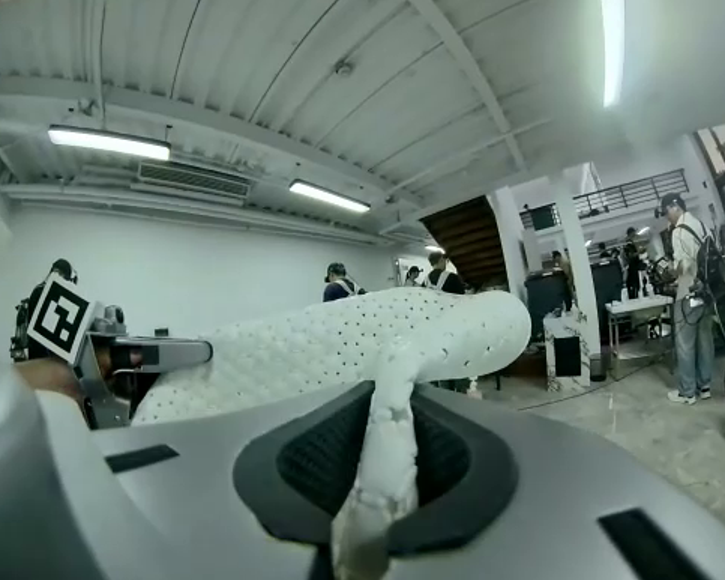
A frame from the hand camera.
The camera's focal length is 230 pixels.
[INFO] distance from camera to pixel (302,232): 3.6 metres
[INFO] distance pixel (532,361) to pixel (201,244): 4.4 metres
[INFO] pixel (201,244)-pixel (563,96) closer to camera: pixel (563,96)
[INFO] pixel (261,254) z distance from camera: 3.2 metres
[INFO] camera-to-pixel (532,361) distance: 2.3 metres
